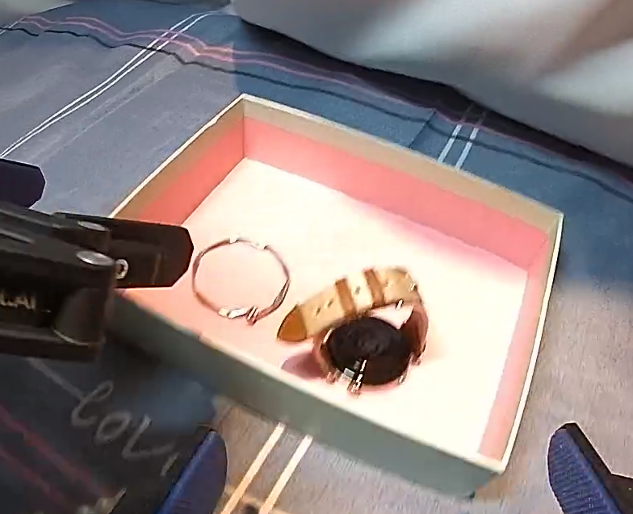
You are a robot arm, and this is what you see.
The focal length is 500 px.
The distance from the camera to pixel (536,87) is 27.0 centimeters.
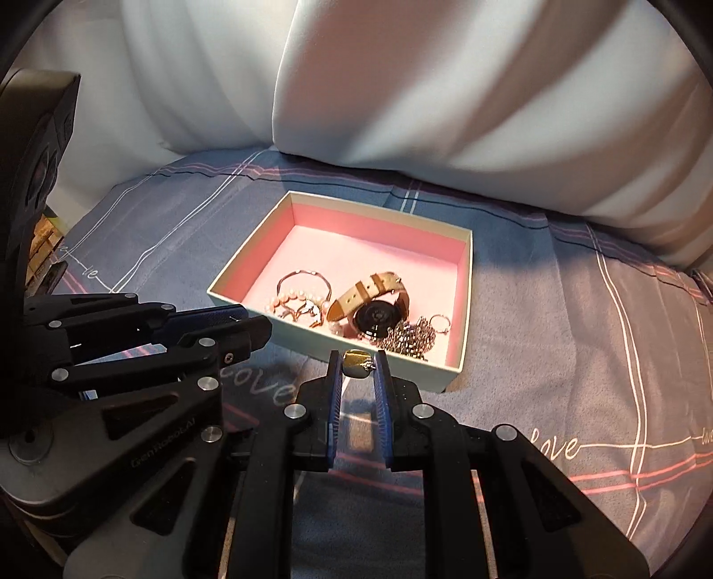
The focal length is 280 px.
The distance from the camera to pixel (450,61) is 16.5 centimeters.
